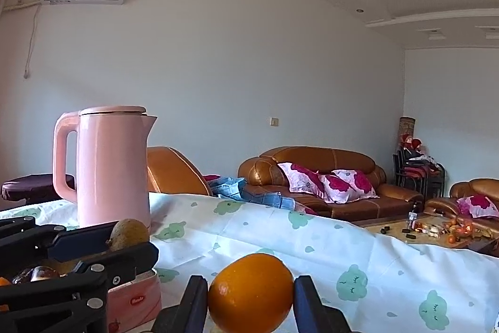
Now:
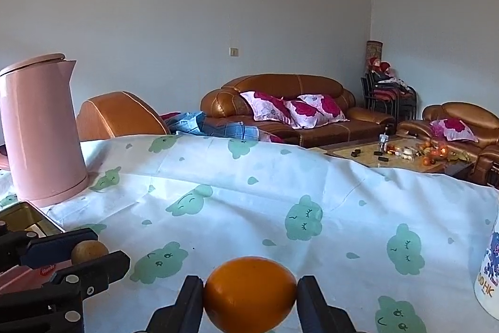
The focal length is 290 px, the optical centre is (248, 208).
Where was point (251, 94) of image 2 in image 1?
[288, 165]
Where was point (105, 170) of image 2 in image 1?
[169, 222]
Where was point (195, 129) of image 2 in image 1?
[236, 195]
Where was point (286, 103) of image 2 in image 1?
[321, 177]
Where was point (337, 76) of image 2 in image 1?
[370, 152]
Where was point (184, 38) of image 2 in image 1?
[229, 103]
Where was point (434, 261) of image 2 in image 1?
[456, 320]
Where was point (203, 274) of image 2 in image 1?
hidden
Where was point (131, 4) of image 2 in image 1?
[182, 62]
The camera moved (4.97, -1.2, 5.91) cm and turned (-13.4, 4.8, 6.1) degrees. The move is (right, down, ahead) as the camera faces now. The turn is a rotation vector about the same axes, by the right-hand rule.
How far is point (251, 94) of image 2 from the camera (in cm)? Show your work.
In image 1: (288, 165)
Lens distortion: too large to triangulate
Estimated depth: about 247.1 cm
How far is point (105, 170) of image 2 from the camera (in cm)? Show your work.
In image 1: (169, 222)
Lens distortion: too large to triangulate
Estimated depth: about 45.0 cm
